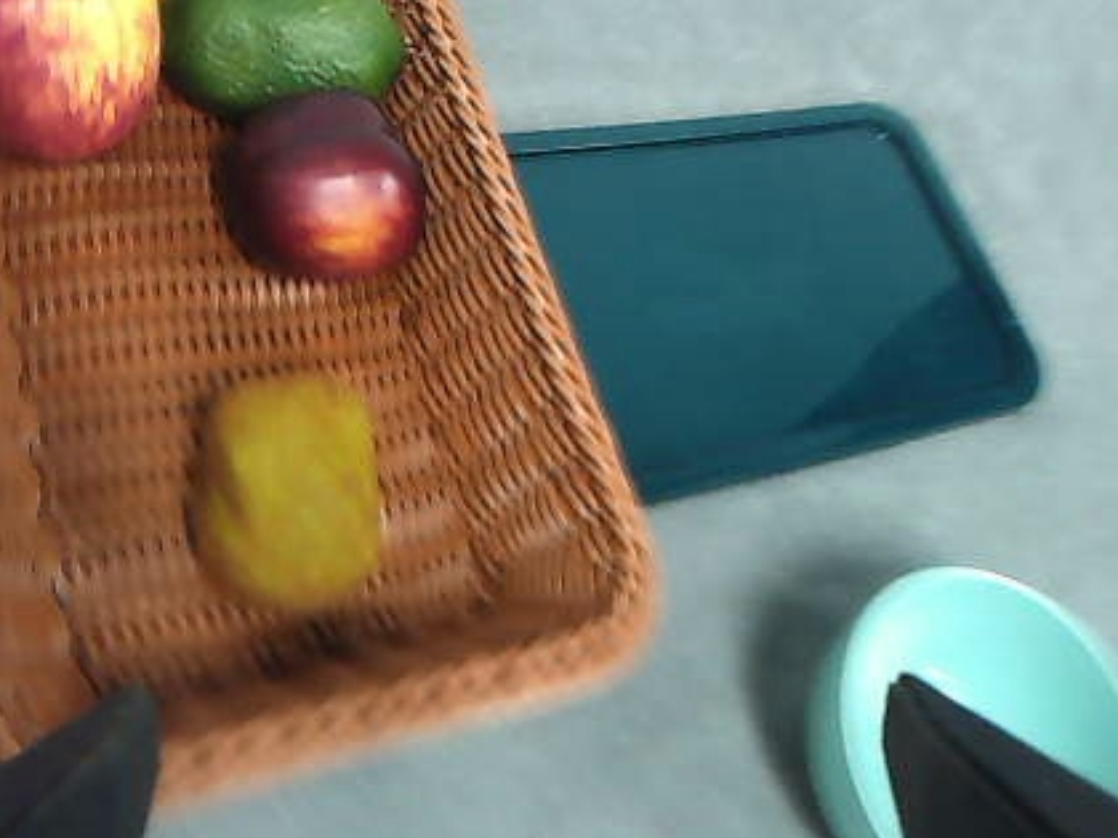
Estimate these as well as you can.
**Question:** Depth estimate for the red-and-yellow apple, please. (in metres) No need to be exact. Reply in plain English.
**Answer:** I'd say 0.35 m.

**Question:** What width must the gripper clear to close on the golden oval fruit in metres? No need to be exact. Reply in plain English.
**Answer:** roughly 0.05 m

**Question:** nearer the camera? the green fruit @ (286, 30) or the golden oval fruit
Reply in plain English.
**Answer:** The golden oval fruit sits closer.

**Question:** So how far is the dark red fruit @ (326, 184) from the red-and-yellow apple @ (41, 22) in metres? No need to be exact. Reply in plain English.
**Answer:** Just about 0.09 m.

